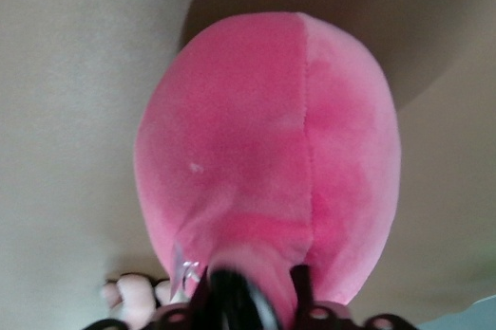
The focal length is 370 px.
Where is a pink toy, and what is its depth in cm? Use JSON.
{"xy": [267, 143], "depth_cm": 14.0}
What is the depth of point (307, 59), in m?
0.150
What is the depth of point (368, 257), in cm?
15.4
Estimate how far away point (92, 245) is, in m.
0.441
